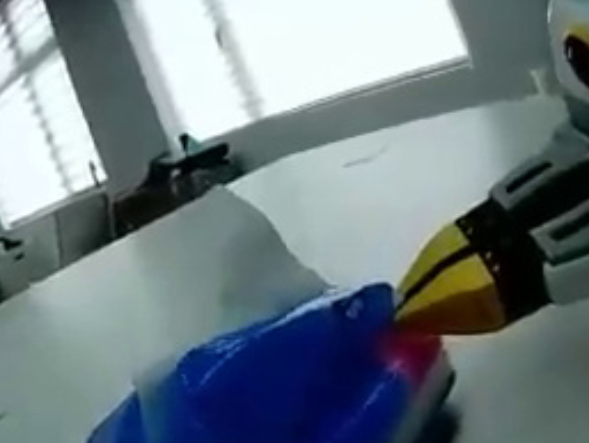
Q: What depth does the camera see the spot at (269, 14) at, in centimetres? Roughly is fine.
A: Approximately 241 centimetres.
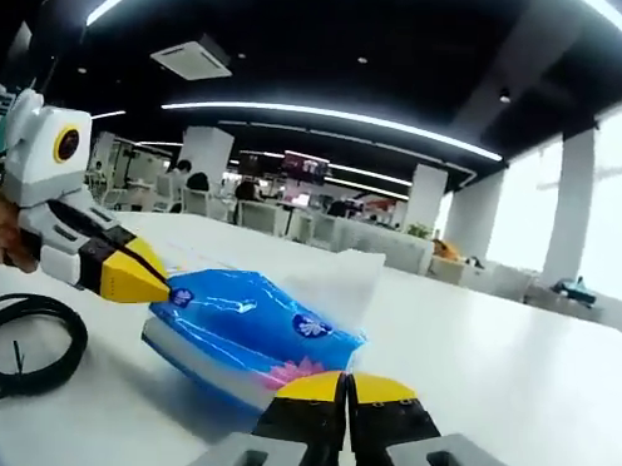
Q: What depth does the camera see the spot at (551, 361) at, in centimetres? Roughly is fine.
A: Approximately 29 centimetres.
